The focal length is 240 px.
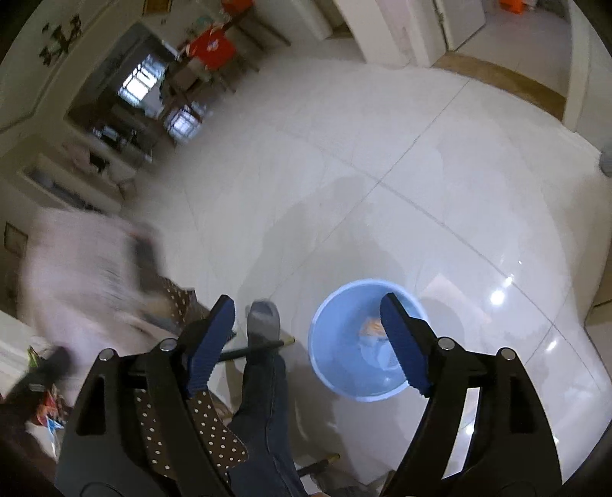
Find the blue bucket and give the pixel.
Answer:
(360, 340)

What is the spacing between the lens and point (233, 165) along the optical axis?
1.42 metres

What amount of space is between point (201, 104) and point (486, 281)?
351.3 centimetres

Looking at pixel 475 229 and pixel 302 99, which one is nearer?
pixel 475 229

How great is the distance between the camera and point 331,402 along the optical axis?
1.970 feet

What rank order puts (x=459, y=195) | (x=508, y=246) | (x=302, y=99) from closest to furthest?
(x=508, y=246), (x=459, y=195), (x=302, y=99)

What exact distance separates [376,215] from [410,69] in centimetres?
98.4

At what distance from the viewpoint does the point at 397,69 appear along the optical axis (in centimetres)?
105.3

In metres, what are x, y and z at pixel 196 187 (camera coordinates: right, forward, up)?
(-0.817, 1.581, 0.371)

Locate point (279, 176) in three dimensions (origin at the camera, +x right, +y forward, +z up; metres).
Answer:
(-0.138, 1.125, 0.296)

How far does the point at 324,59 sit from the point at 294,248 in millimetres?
1625

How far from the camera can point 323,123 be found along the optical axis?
3.731ft

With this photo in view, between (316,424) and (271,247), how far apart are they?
0.70 m

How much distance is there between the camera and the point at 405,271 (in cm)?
66.7

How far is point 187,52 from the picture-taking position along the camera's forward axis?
154.6 cm

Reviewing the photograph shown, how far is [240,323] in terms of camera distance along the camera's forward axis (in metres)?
0.89

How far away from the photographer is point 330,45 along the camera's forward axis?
1.62 metres

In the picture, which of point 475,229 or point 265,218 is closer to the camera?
point 475,229
